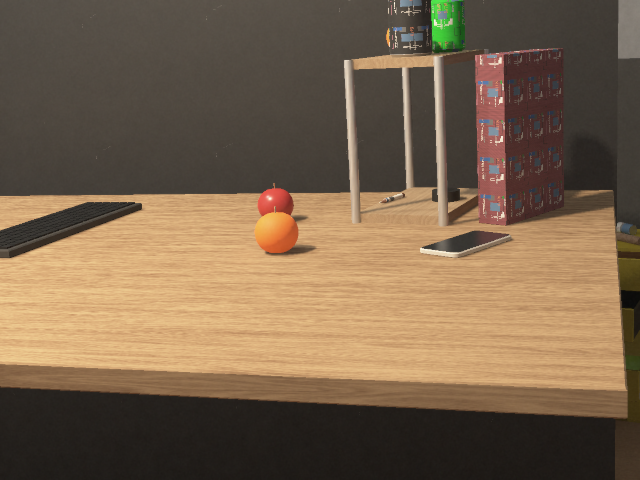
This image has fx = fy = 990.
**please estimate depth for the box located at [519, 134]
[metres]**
1.66

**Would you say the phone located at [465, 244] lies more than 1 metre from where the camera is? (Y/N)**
Y

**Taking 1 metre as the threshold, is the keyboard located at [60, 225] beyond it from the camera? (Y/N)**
Y

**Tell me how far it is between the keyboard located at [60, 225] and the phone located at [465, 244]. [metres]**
0.76

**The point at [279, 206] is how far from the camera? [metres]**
1.77

